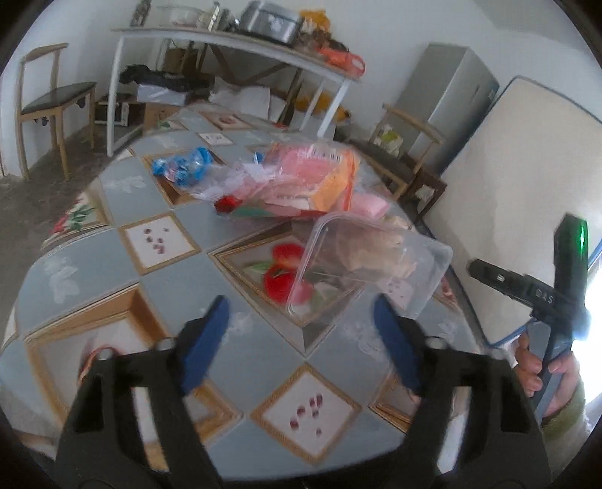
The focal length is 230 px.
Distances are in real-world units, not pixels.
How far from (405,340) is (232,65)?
2.276m

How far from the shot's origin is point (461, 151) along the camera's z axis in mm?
1581

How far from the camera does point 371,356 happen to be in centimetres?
20.0

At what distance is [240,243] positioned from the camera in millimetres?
240

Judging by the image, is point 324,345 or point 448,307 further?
point 448,307

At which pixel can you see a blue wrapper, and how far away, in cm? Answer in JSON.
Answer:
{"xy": [184, 167], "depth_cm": 25.7}

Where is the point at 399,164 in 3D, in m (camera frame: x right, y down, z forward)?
(0.597, -0.460, 1.283)

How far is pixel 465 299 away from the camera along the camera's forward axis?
1.287 meters

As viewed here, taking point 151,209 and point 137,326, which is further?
point 151,209

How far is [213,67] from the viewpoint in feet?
4.837

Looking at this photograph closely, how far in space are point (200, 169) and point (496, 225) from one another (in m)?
1.747

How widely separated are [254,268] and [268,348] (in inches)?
3.30

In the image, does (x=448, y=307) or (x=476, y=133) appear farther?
(x=476, y=133)

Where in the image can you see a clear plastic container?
[369,263]

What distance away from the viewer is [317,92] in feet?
4.130

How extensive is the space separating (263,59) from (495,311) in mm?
2656

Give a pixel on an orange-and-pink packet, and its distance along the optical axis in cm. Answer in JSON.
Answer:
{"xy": [320, 177], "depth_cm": 26.3}

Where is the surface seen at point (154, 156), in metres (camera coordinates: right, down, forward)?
(-0.226, -0.126, 0.283)

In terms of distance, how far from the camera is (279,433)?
120 millimetres

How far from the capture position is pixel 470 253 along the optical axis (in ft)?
4.454
